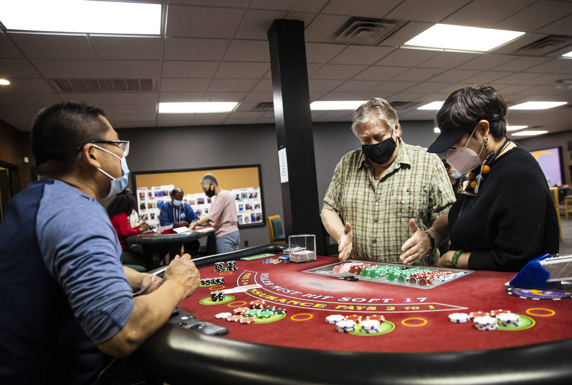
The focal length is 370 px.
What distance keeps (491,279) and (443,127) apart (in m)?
0.69

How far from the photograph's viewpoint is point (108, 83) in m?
5.00

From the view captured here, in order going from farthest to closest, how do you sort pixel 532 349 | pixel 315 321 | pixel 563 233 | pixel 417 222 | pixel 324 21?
1. pixel 563 233
2. pixel 324 21
3. pixel 417 222
4. pixel 315 321
5. pixel 532 349

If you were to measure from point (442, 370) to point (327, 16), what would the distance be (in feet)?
11.8

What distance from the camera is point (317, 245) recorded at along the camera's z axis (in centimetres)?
330

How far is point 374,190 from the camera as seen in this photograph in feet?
7.36

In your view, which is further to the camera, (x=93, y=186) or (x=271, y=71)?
(x=271, y=71)

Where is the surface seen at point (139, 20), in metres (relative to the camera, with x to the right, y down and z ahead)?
(-1.34, -1.58, 3.42)

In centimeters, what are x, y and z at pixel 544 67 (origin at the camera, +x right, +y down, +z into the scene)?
(401, -194, 582)

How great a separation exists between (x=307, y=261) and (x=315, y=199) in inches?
70.5

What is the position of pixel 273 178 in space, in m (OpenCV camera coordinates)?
(-0.29, -0.32, 8.55)

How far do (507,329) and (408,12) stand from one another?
3558 mm

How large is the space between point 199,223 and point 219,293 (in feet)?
14.8

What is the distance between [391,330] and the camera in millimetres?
967

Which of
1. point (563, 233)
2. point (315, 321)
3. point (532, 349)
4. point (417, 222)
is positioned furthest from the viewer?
point (563, 233)

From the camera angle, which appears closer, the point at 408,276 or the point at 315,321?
the point at 315,321

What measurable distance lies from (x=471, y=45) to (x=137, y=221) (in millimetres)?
6069

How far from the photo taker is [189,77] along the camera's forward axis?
5008 millimetres

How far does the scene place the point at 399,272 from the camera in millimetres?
1535

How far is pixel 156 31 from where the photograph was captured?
3637 millimetres

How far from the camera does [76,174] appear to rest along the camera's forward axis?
1183 mm

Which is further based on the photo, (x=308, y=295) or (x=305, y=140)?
(x=305, y=140)

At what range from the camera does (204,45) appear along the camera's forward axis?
4039 mm
